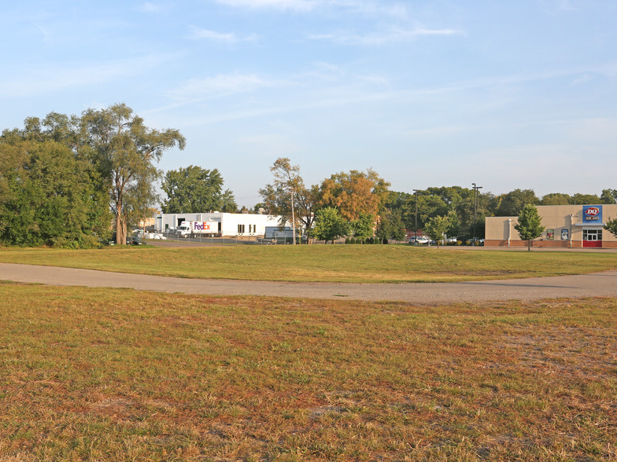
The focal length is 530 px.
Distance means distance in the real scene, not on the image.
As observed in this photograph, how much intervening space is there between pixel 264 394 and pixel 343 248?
45467mm

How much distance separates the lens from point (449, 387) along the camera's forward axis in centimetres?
603

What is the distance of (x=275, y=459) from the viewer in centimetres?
410

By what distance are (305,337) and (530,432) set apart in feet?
15.7

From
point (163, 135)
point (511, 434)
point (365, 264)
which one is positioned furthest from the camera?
point (163, 135)

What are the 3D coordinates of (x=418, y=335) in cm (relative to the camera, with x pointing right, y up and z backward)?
(192, -184, -923)

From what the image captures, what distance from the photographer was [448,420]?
4984mm

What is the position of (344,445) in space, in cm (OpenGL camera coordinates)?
(30, -179, -440)

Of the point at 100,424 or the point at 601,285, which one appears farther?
the point at 601,285

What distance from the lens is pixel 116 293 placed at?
49.0 feet

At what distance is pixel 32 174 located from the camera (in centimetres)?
5430

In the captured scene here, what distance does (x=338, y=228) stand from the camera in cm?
6640

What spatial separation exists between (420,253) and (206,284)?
106ft

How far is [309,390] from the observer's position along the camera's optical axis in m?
5.94

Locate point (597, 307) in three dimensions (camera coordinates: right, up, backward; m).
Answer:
(7.16, -1.90, -13.09)

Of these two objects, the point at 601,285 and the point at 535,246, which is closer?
the point at 601,285

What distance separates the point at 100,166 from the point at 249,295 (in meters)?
50.4

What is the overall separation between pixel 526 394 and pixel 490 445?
1.70 m

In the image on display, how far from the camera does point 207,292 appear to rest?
16465 millimetres

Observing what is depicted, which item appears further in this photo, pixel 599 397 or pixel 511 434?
pixel 599 397

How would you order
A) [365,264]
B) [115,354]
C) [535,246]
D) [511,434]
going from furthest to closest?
[535,246], [365,264], [115,354], [511,434]

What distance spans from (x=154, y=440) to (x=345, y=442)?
1.62m

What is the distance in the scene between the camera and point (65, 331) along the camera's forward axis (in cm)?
918
